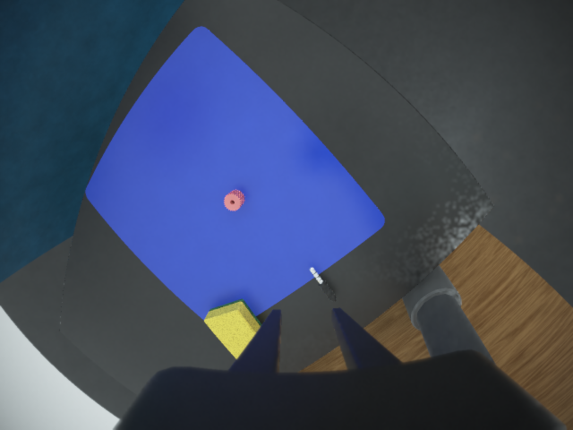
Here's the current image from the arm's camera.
The sideways correction needed to align the end effector with the gear is 78 millimeters left.
Seen from the wrist camera, the spot at pixel (x=390, y=298) is offset from the fingertips by 149 millimeters right.
Along where the gripper points, the separation between its tips and the plug is 220 millimeters.
The planar move that aligns the end effector with the sponge is 96 millimeters left and 132 millimeters down.
Right now, the spot at pixel (x=378, y=183) is 228 millimeters from the gripper tips.
Along where the gripper points, the separation between its tips and the spot at pixel (x=390, y=298) is 229 millimeters.
